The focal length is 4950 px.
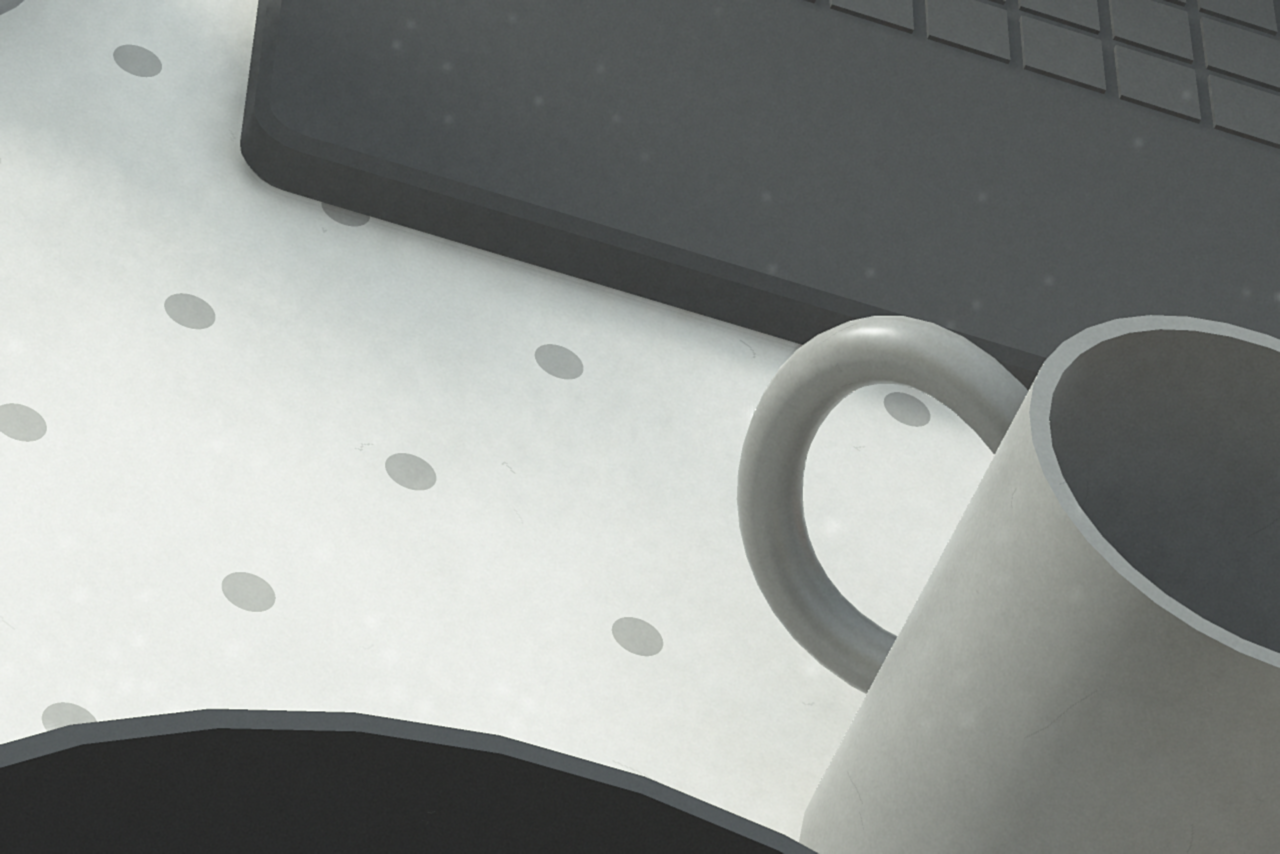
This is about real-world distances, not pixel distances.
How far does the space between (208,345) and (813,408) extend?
0.353ft

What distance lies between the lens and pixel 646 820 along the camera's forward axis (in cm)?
56.5

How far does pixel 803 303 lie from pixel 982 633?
0.480 ft

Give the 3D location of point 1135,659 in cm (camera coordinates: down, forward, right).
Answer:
(3.2, 67.4, 6.7)

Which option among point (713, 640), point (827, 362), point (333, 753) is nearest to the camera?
point (333, 753)

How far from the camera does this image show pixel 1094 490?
739 mm

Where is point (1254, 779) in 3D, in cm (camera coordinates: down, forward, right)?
(4.8, 68.1, 8.4)

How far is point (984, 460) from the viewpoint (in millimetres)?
832

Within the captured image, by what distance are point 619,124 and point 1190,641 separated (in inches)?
8.27

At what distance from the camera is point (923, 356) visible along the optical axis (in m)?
0.716

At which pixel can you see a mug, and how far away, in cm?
[1039, 609], 68.3 cm

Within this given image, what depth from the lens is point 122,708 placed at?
2.342 feet

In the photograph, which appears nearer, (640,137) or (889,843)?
(889,843)

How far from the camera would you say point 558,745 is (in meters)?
0.741

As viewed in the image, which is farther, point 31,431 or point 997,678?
point 31,431

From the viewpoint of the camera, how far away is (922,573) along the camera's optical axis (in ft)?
2.636

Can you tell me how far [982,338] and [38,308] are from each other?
164 millimetres

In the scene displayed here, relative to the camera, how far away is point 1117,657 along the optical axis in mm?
676
